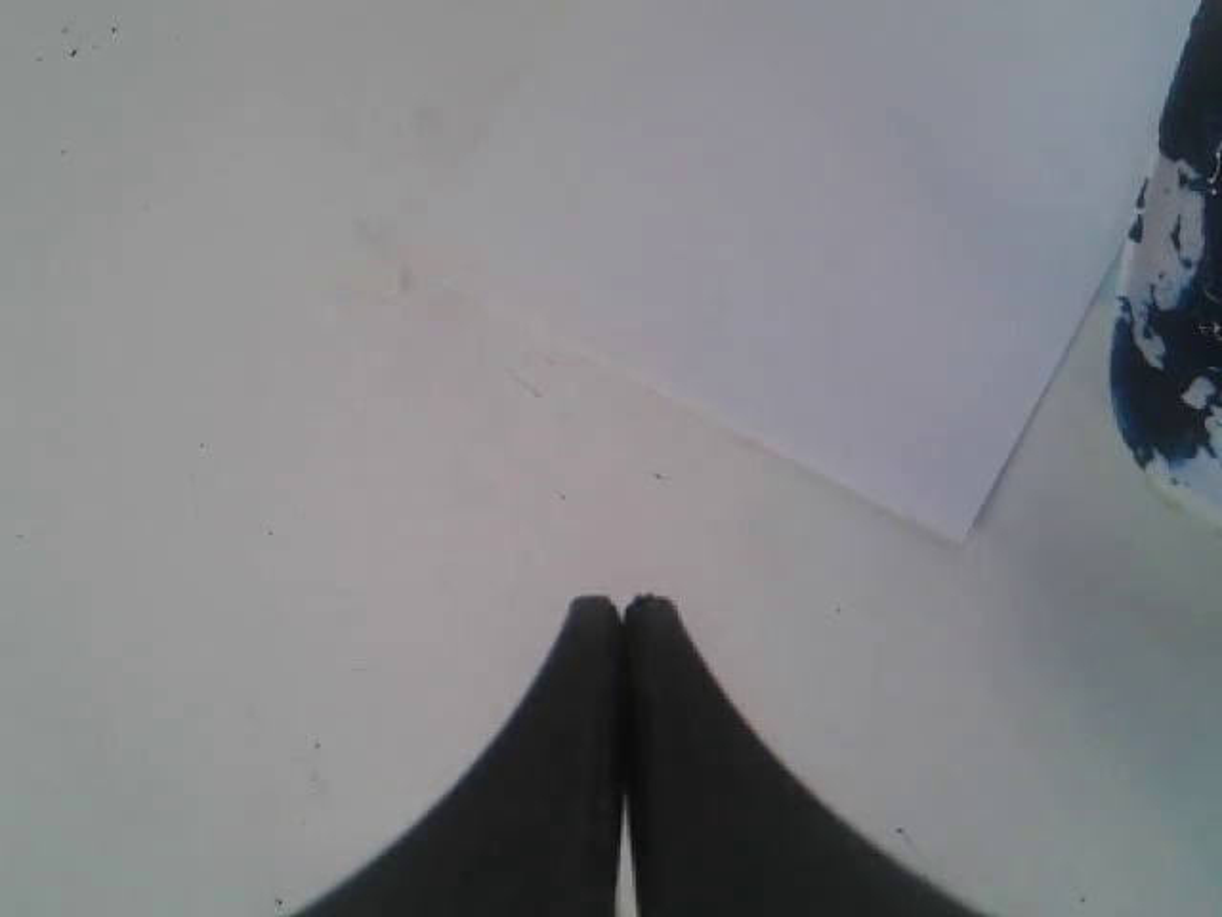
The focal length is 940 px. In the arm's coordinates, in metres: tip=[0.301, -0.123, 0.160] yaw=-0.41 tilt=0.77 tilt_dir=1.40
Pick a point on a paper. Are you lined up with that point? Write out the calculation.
Paper: at (802, 230)
Where the gripper would land, going straight down: (736, 735)
Gap right in the picture ≈ 0.029 m
Gap up in the picture ≈ 0.154 m
Picture right, in the arm's axes = (cos(yaw), sin(yaw)) = (cos(-0.41), sin(-0.41)) = (0.917, -0.399)
Picture up, in the arm's axes = (-sin(yaw), cos(yaw)) = (0.399, 0.917)
Move = gap right · picture right + gap up · picture up = 0.029 · (0.917, -0.399) + 0.154 · (0.399, 0.917) = (0.088, 0.130) m
Goal = tip + move = (0.301, -0.123) + (0.088, 0.130) = (0.389, 0.007) m
Distance to move = √(0.088² + 0.130²) = 0.157 m
Lined up (within 0.02 m)? 0.157 ≥ 0.02, so no
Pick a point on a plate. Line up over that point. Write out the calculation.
Plate: at (1165, 344)
Where the gripper would land, going straight down: (736, 735)
Gap right in the picture ≈ 0.118 m
Gap up in the picture ≈ 0.096 m
Picture right, in the arm's axes = (cos(yaw), sin(yaw)) = (cos(-0.41), sin(-0.41)) = (0.917, -0.399)
Picture up, in the arm's axes = (-sin(yaw), cos(yaw)) = (0.399, 0.917)
Move = gap right · picture right + gap up · picture up = 0.118 · (0.917, -0.399) + 0.096 · (0.399, 0.917) = (0.147, 0.041) m
Goal = tip + move = (0.301, -0.123) + (0.147, 0.041) = (0.448, -0.082) m
Distance to move = √(0.147² + 0.041²) = 0.153 m
Lined up to begin with (within 0.02 m)? 0.153 ≥ 0.02, so no
